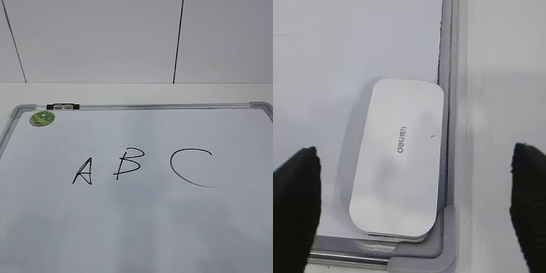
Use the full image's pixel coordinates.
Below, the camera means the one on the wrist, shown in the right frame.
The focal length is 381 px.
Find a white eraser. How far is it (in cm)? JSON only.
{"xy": [399, 159], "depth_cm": 28.3}
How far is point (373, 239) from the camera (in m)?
0.277
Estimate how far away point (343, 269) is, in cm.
27.2
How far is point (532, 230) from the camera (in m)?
0.104
